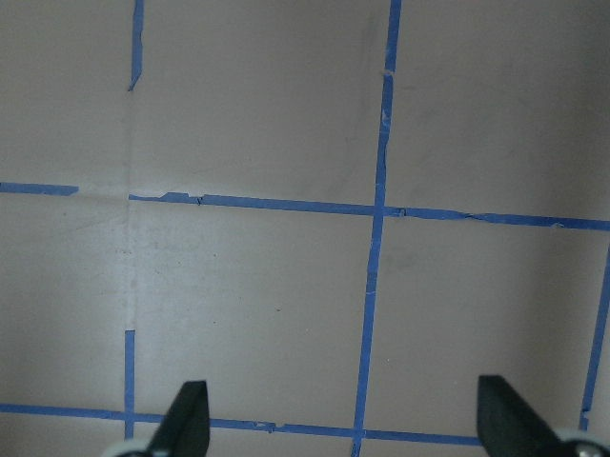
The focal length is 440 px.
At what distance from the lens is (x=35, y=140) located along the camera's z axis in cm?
44.1

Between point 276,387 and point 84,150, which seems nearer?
point 84,150

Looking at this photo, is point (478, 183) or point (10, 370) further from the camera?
point (10, 370)

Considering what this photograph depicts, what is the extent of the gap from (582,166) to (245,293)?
359 mm

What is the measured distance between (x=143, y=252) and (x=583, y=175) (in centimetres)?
44.7

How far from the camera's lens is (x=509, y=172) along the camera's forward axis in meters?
0.436

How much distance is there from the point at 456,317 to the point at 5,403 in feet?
1.618

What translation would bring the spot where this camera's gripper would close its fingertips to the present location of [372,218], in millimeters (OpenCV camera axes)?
(54, -68, 285)

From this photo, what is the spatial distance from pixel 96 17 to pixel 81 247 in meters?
0.226

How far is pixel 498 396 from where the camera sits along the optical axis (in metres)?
0.129

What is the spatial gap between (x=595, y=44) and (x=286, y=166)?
0.316 m

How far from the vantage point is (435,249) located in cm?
44.8

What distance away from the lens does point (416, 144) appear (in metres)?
0.434

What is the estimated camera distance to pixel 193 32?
0.424m

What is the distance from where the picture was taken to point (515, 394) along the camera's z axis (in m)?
0.129

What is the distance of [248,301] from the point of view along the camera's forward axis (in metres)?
0.459

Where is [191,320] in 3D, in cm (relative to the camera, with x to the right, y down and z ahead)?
(-12.1, 9.6, 46.3)

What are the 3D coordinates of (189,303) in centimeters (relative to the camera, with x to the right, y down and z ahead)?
(-12.2, 7.8, 46.0)

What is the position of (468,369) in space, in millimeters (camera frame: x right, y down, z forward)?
(169, 148, 464)

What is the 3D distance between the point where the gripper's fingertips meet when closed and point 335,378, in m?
0.324

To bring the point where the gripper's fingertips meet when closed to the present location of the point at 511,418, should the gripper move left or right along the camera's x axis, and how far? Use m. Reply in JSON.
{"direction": "right", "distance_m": 0.044}

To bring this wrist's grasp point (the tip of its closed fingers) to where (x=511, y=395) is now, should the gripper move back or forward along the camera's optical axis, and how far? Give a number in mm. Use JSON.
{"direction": "back", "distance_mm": 32}

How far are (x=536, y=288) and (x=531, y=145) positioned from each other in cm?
14.5

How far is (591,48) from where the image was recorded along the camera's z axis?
41.8 cm

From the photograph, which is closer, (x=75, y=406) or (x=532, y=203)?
(x=532, y=203)
